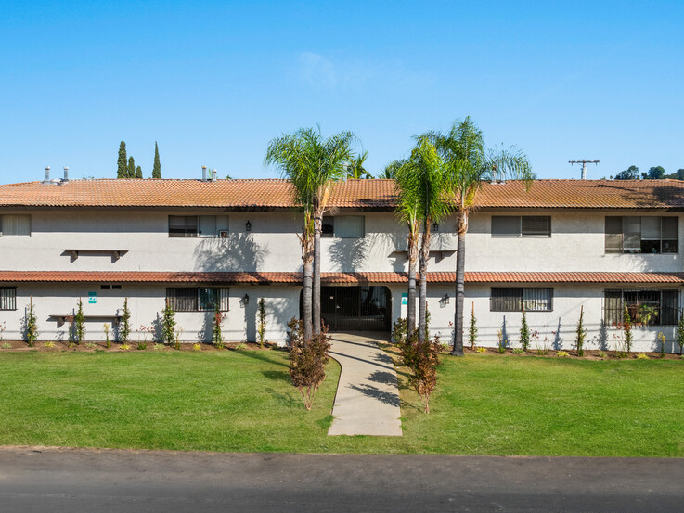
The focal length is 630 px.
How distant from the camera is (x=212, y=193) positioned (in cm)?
2356

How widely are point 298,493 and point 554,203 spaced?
15465 mm

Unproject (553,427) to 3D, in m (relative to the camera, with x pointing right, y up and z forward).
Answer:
(4.25, -3.43, 12.42)

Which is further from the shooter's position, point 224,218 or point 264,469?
point 224,218

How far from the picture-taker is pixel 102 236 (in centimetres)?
2252

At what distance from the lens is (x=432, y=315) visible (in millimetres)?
21545

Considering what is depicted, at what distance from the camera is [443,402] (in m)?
14.4

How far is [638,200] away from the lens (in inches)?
860

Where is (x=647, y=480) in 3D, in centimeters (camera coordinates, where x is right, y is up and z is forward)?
(482, -355, 971)

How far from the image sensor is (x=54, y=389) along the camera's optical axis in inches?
591

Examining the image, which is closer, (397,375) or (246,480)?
(246,480)

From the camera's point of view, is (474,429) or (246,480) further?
(474,429)

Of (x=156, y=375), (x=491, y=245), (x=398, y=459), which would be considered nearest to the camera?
(x=398, y=459)

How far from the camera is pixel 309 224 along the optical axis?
744 inches

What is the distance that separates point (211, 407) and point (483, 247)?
11.9m

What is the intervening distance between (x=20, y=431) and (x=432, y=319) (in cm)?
1326

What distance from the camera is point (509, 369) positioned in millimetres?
17740

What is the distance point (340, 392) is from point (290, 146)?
7135mm

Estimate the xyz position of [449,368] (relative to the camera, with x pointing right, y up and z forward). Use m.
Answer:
(3.05, -3.18, 17.62)

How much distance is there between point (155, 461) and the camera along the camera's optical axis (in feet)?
34.8

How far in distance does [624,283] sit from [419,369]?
10607mm

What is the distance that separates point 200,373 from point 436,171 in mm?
8673

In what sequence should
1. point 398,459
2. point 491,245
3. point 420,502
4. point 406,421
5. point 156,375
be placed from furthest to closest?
1. point 491,245
2. point 156,375
3. point 406,421
4. point 398,459
5. point 420,502
